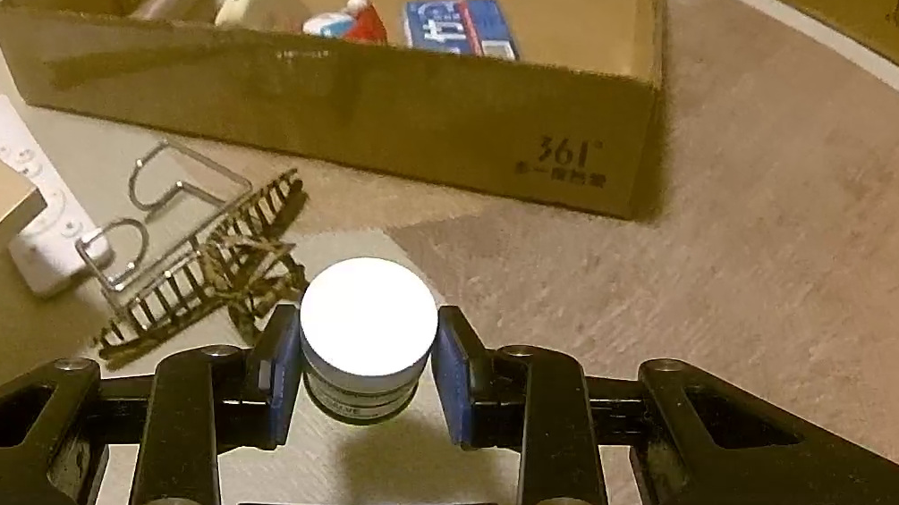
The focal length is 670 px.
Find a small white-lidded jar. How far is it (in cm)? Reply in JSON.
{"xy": [366, 315], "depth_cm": 12.6}
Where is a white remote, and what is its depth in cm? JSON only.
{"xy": [43, 251], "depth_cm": 25.3}
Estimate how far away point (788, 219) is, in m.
0.247
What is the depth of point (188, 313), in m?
0.238
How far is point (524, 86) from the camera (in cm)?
23.4
